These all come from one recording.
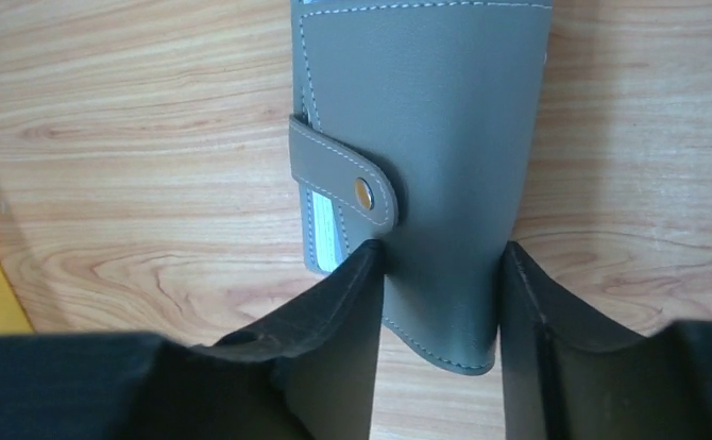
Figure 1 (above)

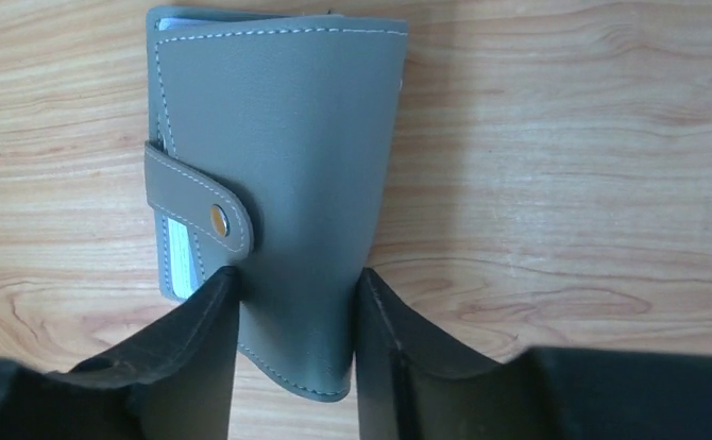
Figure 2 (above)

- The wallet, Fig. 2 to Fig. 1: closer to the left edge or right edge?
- right edge
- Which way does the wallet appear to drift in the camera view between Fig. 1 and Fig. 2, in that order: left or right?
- left
